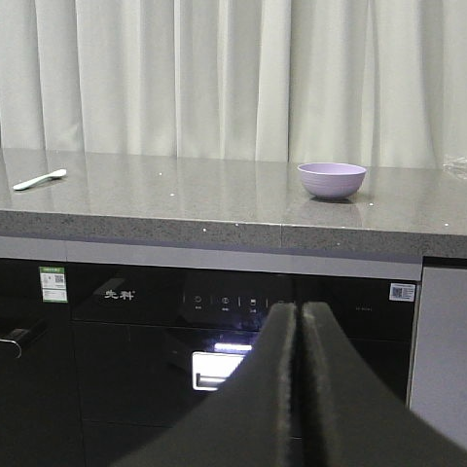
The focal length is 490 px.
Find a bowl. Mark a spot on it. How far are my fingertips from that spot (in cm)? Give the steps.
Where the fingertips would meet: pixel (302, 340), depth: about 12.0 cm
Bowl: pixel (328, 180), depth: about 88.3 cm
Ahead = object depth - fingertip depth = 88.3 - 12.0 = 76.3 cm
Right of the fingertips: about 4.8 cm
Down from the fingertips: about -9.9 cm
Total distance = sqrt(ahead^2 + right^2 + down^2) = sqrt(76.3^2 + 4.8^2 + (-9.9)^2) = 77.1 cm
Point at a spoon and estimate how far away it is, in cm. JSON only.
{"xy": [58, 174], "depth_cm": 103.8}
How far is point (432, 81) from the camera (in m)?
1.316
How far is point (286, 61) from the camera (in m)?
1.298
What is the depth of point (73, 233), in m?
0.792
